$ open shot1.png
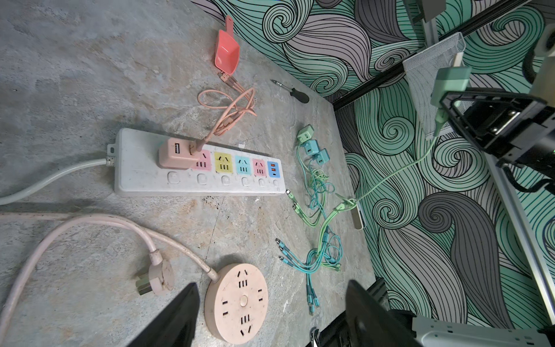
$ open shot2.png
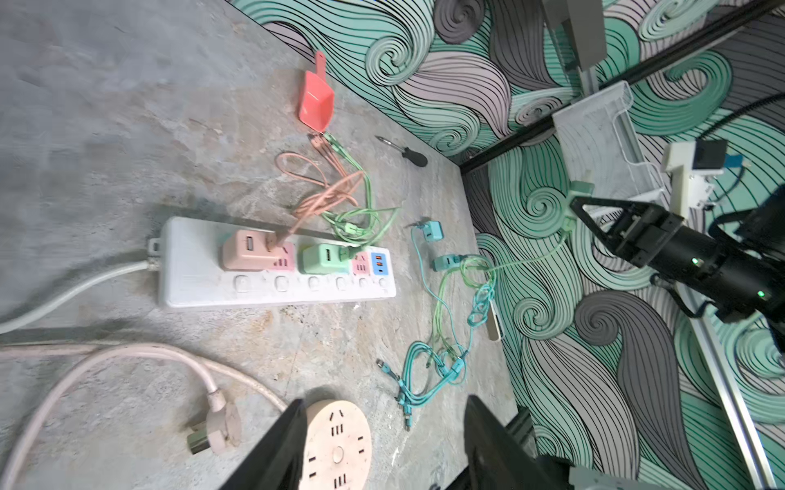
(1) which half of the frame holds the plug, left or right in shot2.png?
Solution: Left
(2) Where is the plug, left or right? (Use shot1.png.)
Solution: Left
